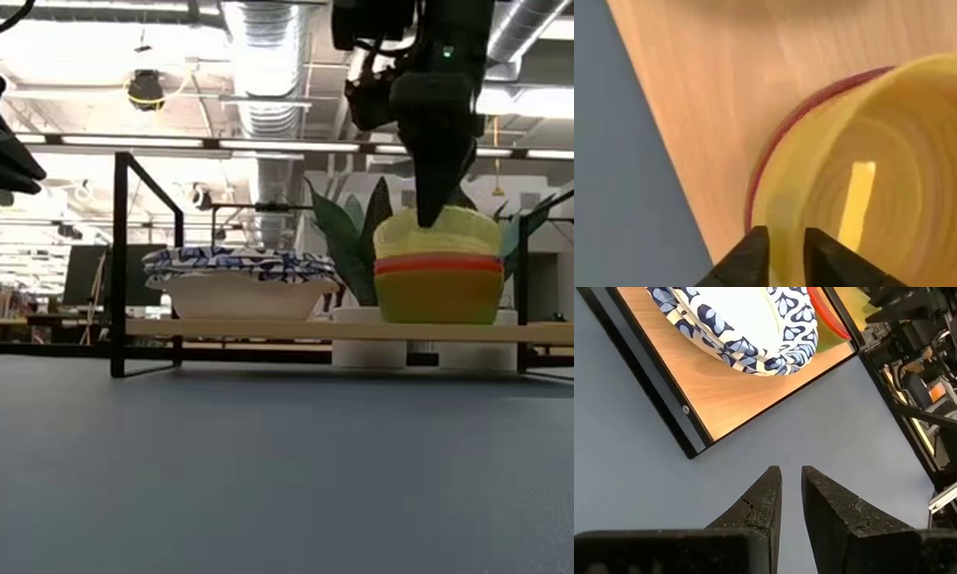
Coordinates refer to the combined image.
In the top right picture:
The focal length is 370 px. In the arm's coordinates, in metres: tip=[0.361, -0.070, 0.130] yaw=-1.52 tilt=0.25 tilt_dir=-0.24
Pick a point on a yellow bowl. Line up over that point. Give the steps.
Yellow bowl: at (931, 189)
Going straight down, the gripper lands at: (786, 241)
Gap right in the picture ≈ 0.071 m
Gap up in the picture ≈ 0.008 m
Picture right, in the arm's axes = (cos(yaw), sin(yaw)) = (cos(-1.52), sin(-1.52)) = (0.051, -0.999)
Picture up, in the arm's axes = (-sin(yaw), cos(yaw)) = (0.999, 0.051)
Move = gap right × picture right + gap up × picture up = 0.071 × (0.051, -0.999) + 0.008 × (0.999, 0.051) = (0.012, -0.071) m
Target = tip + move = (0.361, -0.070) + (0.012, -0.071) = (0.373, -0.141) m
Length of the move = √(0.012² + (-0.071)²) = 0.072 m
Lined up to begin with (within 0.02 m)? 0.072 ≥ 0.02, so no
